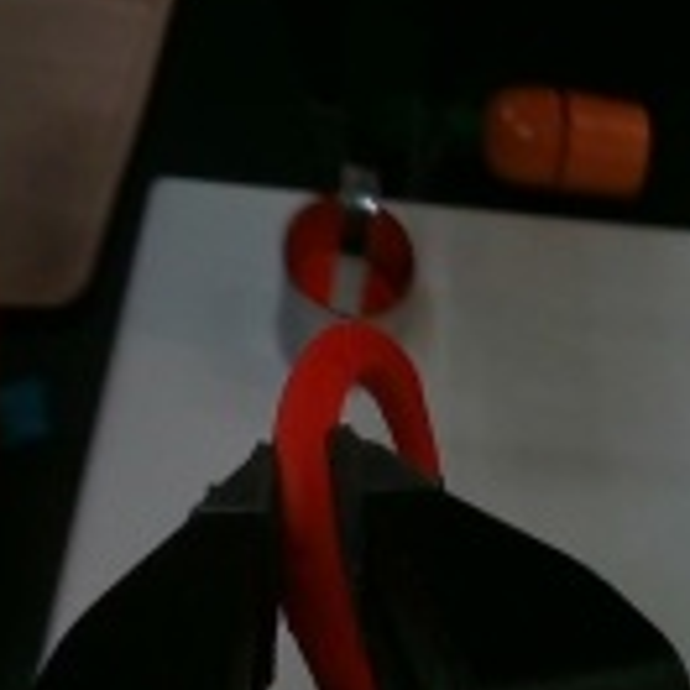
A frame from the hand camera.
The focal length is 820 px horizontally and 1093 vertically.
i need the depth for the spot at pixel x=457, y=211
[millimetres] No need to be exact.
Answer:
383
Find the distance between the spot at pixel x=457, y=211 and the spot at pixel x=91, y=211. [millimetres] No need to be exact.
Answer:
170
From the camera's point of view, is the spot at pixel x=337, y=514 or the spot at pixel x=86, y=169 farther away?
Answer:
spot at pixel x=86, y=169
